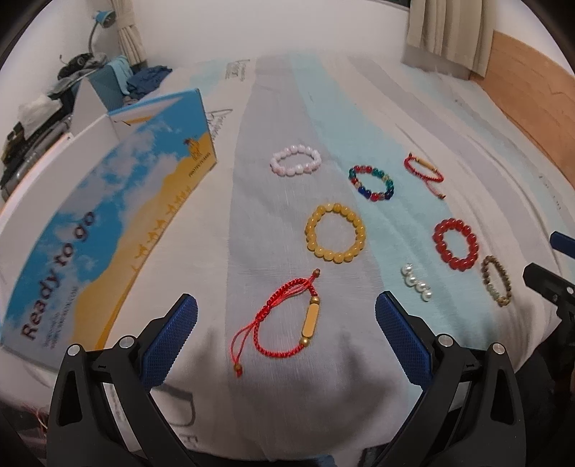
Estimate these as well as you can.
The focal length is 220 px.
Depth estimate for pixel (253, 217), please. (in mm)
Answer: About 242 mm
How far from pixel (253, 217) is pixel (203, 222)? (in mm)
Answer: About 58 mm
How far back is pixel (203, 222) relative to pixel (137, 321), as seen by the camera? (in mm)
Answer: About 73 mm
Depth of pixel (267, 116) from the viewer? (in mm)
Answer: About 433 mm
Find out if pixel (270, 102) is farther than 300 mm from the camera
Answer: Yep
Depth reading at pixel (353, 145)? (in mm)
Answer: About 340 mm
Please verify whether the lens is less than 170 mm from pixel (282, 127).
Answer: Nope
